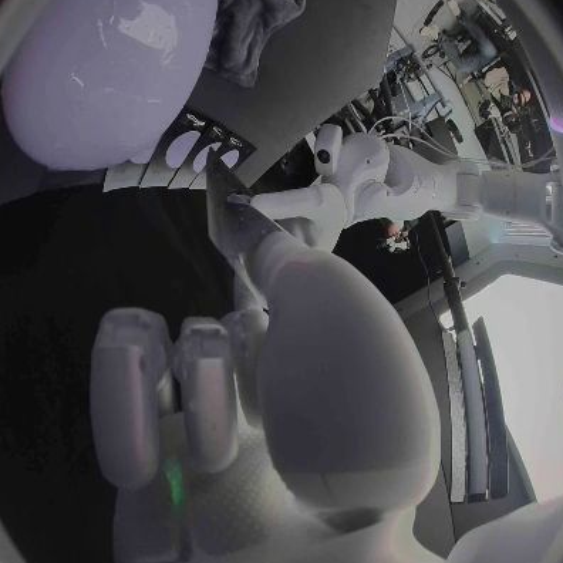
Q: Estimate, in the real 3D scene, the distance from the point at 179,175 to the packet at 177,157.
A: About 2.0 in.
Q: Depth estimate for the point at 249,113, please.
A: About 13.8 in.
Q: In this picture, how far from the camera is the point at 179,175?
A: About 14.5 in.
